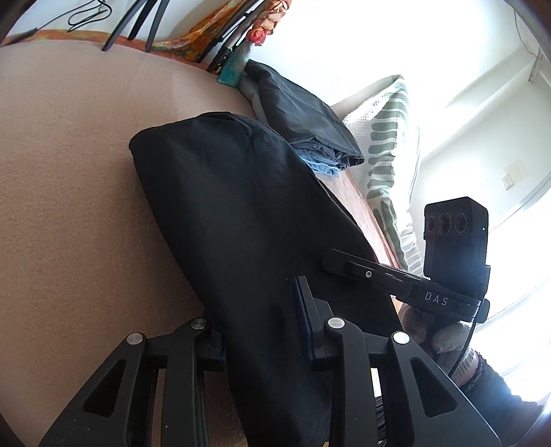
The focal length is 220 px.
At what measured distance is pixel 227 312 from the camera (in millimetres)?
97

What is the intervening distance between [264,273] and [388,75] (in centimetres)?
86.1

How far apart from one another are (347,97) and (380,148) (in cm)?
22.1

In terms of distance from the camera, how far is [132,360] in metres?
0.051

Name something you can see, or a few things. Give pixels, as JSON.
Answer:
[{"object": "tan blanket", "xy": [62, 168]}]

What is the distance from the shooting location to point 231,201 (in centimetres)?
14.3

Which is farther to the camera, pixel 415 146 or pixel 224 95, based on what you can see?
pixel 415 146

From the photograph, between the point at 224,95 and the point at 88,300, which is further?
the point at 224,95

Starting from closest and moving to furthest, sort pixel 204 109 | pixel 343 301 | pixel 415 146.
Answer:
1. pixel 343 301
2. pixel 204 109
3. pixel 415 146

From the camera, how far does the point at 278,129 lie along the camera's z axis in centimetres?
30.9

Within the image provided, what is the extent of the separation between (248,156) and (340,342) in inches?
6.00

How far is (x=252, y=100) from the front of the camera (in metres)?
0.371

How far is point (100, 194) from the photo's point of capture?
0.382 ft

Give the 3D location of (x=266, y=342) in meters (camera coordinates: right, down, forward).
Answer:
(-0.004, 0.063, 0.104)

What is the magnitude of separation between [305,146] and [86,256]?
0.321 metres

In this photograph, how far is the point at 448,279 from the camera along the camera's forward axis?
14.7cm

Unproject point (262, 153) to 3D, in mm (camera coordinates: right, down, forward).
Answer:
(-11, -62, 186)

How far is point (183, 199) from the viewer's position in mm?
116
